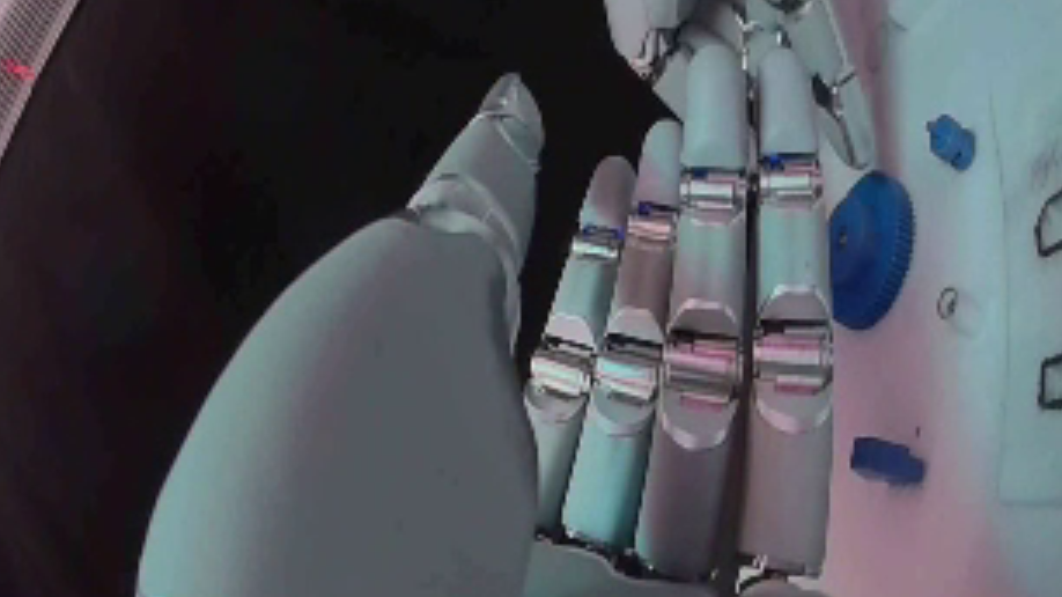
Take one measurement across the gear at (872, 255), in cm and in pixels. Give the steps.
Real size ≈ 5.8 cm
Endpoints: (872, 171), (872, 328)
Size in pixels = 328 − 171 = 157 px
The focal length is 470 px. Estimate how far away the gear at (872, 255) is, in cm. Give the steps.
Depth = focal length × real size ÷ size in pixels = 470 × 5.8 ÷ 157 = 17.4 cm
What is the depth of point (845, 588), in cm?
14.0
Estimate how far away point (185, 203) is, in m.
0.70
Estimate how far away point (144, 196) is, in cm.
71.1
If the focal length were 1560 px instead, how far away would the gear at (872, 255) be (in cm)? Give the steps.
Depth = focal length × real size ÷ size in pixels = 1560 × 5.8 ÷ 157 = 57.6 cm
